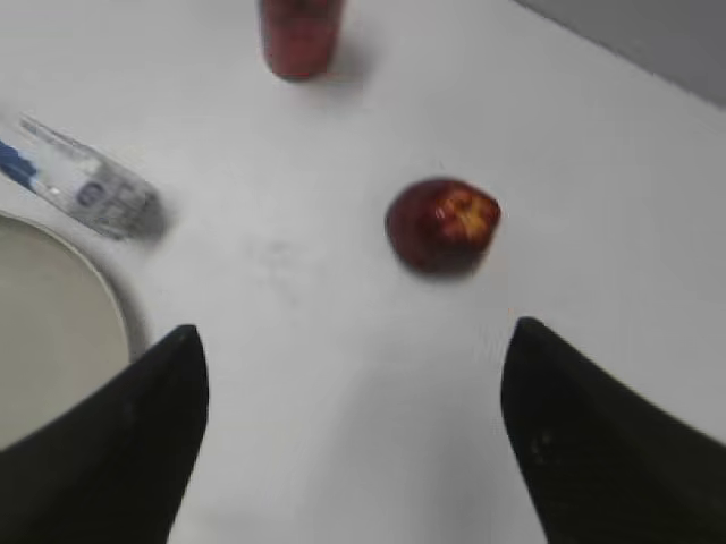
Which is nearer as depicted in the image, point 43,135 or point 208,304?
point 43,135

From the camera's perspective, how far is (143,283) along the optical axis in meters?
0.39

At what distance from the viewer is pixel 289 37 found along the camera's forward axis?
35.2cm

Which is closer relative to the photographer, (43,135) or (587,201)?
(43,135)

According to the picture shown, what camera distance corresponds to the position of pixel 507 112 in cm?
41.5

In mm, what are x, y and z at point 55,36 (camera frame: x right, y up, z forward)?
(-222, 153, 401)

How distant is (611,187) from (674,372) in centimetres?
14.1

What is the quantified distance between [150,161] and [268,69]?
107 mm

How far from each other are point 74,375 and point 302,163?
21.0 cm

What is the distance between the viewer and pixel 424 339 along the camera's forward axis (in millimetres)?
397

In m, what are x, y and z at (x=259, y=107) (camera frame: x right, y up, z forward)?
(-0.077, 0.105, 0.404)

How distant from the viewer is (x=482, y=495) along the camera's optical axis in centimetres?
39.2

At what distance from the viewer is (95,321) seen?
1.230 ft

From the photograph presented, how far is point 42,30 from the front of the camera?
1.314ft

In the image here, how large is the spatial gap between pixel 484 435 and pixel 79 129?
0.36 meters

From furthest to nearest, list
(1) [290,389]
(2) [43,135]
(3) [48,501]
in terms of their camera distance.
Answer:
(1) [290,389] > (2) [43,135] > (3) [48,501]

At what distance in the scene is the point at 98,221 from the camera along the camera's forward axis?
1.122ft

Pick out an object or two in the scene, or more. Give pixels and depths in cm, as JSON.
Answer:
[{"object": "milk", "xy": [85, 187], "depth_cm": 30.4}, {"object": "plate", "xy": [34, 329], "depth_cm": 37.6}]
